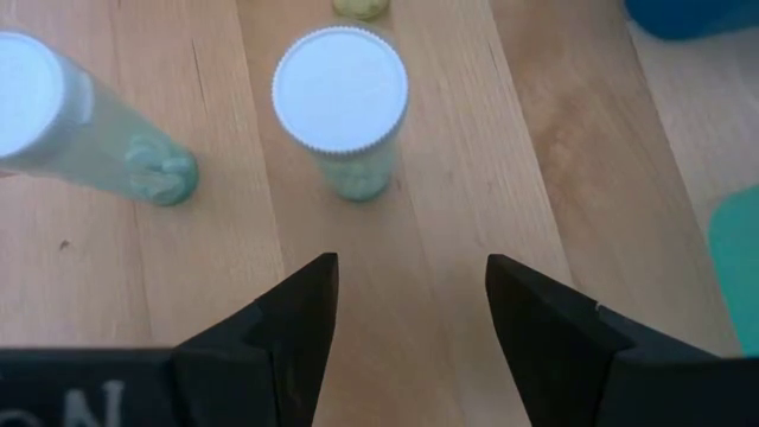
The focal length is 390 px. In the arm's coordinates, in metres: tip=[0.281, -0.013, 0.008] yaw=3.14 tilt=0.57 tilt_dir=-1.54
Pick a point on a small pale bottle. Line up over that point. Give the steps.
Small pale bottle: at (77, 138)
Where the gripper would land: (412, 282)
Offset right in the picture ~ -0.072 m
Offset up in the picture ~ 0.027 m
Picture right, in the arm's axes = (cos(yaw), sin(yaw)) = (cos(3.14), sin(3.14)) = (-1.000, 0.002)
Picture up, in the arm's axes = (-sin(yaw), cos(yaw)) = (-0.002, -1.000)
Move = offset right * picture right + offset up * picture up = -0.072 * (-1.000, 0.002) + 0.027 * (-0.002, -1.000) = (0.072, -0.027) m
Goal = tip + move = (0.281, -0.013) + (0.072, -0.027) = (0.353, -0.040) m
Length of the move = sqrt(0.072**2 + (-0.027)**2) = 0.077 m
Lined up to begin with (within 0.02 m)? 0.077 >= 0.02, so no
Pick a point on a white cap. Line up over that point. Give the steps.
White cap: at (340, 78)
Where the gripper would land: (412, 282)
Offset right in the picture ~ -0.017 m
Offset up in the picture ~ 0.036 m
Picture right, in the arm's axes = (cos(yaw), sin(yaw)) = (cos(3.14), sin(3.14)) = (-1.000, 0.002)
Picture up, in the arm's axes = (-sin(yaw), cos(yaw)) = (-0.002, -1.000)
Move = offset right * picture right + offset up * picture up = -0.017 * (-1.000, 0.002) + 0.036 * (-0.002, -1.000) = (0.017, -0.036) m
Goal = tip + move = (0.281, -0.013) + (0.017, -0.036) = (0.298, -0.049) m
Length of the move = sqrt(0.017**2 + (-0.036)**2) = 0.040 m
Lined up to begin with (within 0.02 m)? 0.040 >= 0.02, so no
